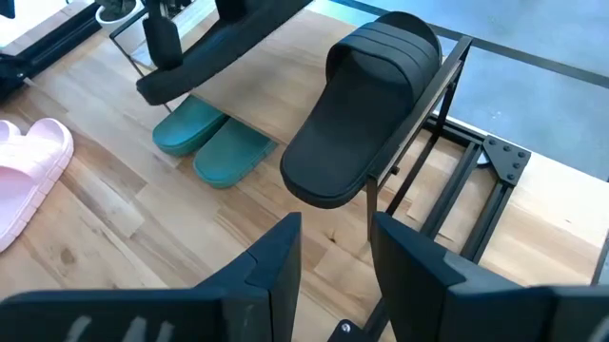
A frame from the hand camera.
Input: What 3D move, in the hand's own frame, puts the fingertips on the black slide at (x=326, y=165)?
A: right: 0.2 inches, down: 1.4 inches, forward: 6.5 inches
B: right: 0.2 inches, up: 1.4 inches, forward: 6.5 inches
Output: A: right: 0.2 inches, down: 1.4 inches, forward: 6.5 inches
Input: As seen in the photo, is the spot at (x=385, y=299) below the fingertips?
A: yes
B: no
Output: A: yes
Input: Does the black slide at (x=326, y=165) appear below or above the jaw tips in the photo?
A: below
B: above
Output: B: above
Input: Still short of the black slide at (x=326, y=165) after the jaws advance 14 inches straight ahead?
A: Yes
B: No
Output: B: No
